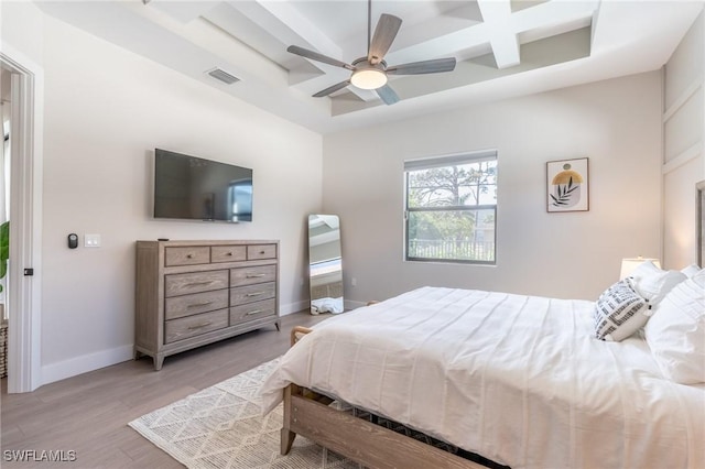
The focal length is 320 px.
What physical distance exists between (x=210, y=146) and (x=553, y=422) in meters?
3.84

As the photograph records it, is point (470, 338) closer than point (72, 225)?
Yes

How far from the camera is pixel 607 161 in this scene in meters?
3.40

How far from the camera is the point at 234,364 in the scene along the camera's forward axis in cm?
289

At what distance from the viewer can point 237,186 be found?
383 cm

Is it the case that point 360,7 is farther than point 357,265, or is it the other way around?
point 357,265

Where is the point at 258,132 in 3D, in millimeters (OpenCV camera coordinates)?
(-1241, -1343, 4258)

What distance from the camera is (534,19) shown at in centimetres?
259

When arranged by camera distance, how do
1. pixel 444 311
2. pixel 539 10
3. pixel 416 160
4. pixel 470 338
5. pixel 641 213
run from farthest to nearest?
pixel 416 160
pixel 641 213
pixel 539 10
pixel 444 311
pixel 470 338

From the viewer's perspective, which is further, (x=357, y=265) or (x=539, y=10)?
(x=357, y=265)

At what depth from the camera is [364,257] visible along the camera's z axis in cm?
493

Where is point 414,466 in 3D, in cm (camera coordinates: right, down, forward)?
(25, 95, 132)

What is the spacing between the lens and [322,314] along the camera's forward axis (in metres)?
4.71

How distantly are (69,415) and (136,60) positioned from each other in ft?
9.67

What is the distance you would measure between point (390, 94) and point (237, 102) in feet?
6.77

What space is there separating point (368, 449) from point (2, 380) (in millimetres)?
2960

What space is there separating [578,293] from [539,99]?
2.22 m

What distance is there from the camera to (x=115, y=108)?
2.89m

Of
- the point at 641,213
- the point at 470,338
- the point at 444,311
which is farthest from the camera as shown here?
the point at 641,213

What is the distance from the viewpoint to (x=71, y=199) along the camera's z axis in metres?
2.62

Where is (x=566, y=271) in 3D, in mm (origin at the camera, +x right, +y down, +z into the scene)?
(2379, 410, 3586)

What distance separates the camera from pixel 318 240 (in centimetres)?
495

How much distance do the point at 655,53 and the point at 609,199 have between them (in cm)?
135
